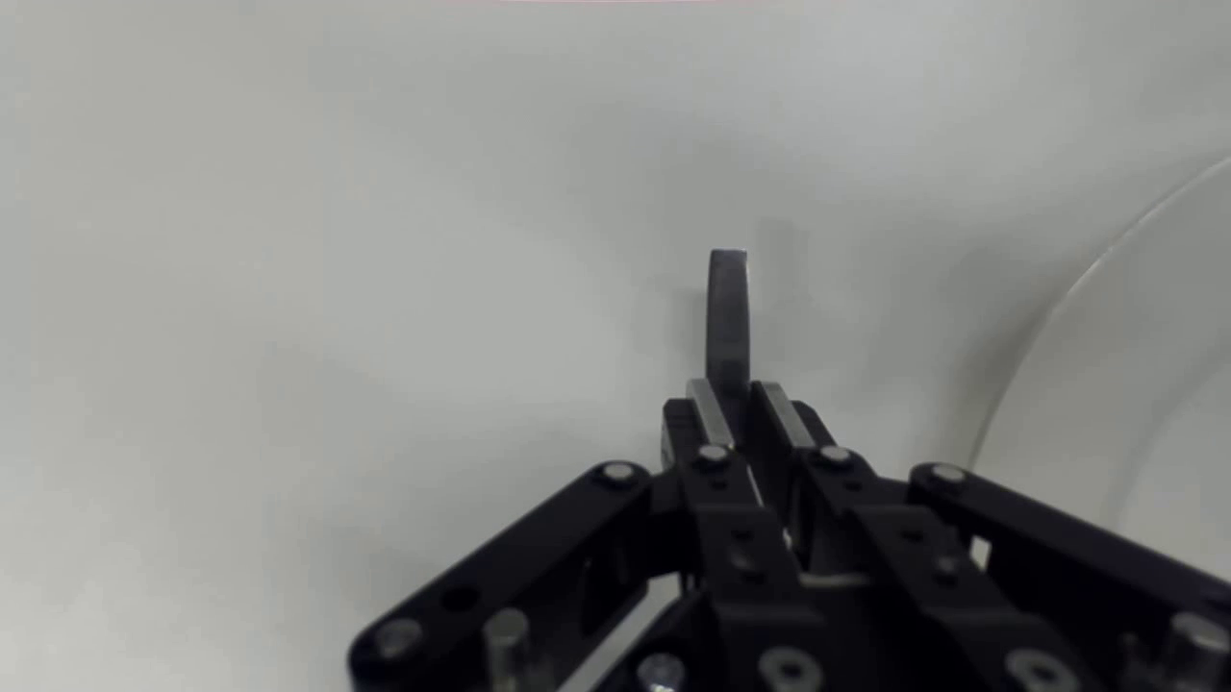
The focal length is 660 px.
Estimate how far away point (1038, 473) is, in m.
0.16
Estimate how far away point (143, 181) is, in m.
0.21
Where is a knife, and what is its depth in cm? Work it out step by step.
Location: (728, 308)
Opposite edges: (727, 250), (727, 406)
Size in pixels = 406 − 250 = 156 px
Physical size ≈ 4.2 cm
Distance = focal length × physical size ÷ size in pixels = 660 × 4.2 ÷ 156 = 17.8 cm
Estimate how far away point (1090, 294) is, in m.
0.15
